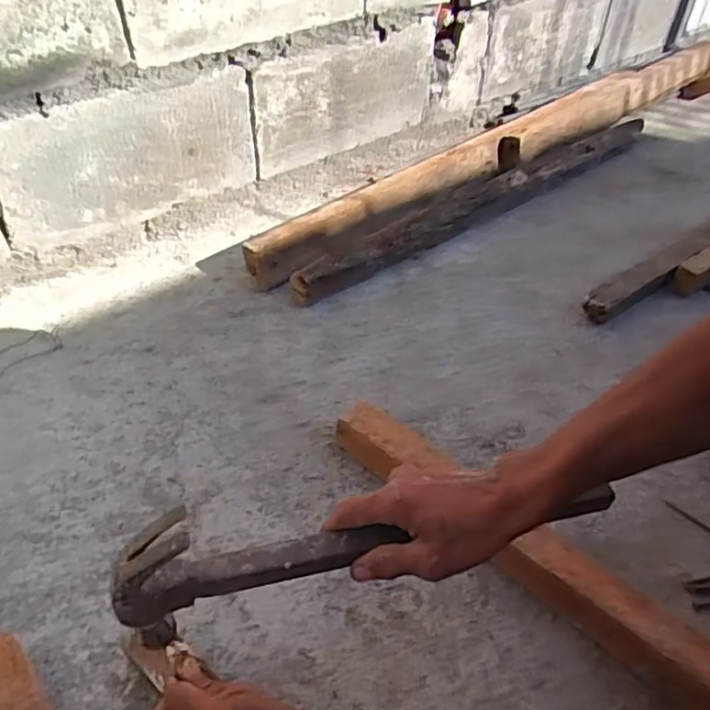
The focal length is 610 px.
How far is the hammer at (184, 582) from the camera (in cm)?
42.1
